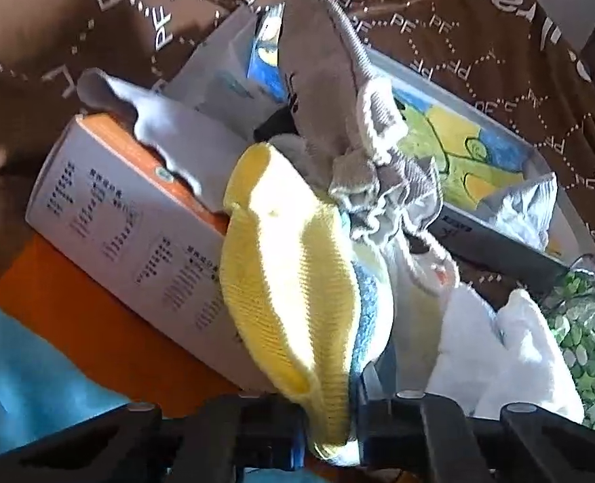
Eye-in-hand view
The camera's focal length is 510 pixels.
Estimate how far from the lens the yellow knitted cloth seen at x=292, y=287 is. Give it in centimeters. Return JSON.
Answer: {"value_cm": 14.1}
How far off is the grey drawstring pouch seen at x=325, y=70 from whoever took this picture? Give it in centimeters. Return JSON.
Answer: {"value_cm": 20.1}
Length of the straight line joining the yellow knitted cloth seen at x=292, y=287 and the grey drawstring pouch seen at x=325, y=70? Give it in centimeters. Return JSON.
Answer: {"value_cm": 10.3}
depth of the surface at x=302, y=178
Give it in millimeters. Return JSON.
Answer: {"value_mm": 191}
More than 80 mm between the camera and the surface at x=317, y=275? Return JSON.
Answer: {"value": true}
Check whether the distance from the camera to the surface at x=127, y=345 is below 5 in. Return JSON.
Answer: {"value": false}
